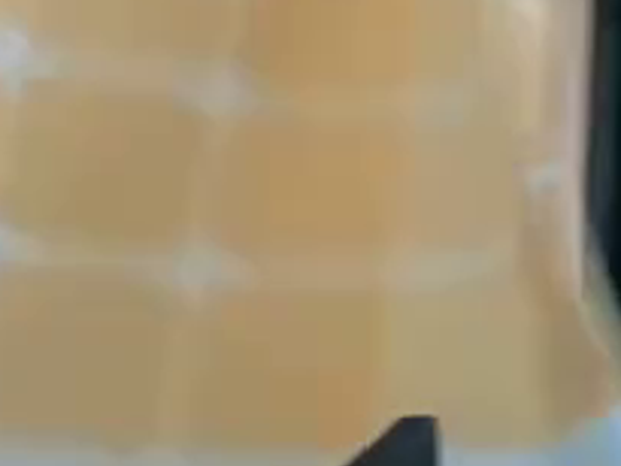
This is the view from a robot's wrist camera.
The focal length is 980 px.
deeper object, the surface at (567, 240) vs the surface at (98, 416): The surface at (567, 240).
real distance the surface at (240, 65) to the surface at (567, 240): 0.073 m.
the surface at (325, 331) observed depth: 0.176 m.
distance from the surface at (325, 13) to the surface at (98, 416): 0.082 m.
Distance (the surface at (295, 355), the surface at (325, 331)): 0.007 m.
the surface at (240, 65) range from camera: 0.178 m.
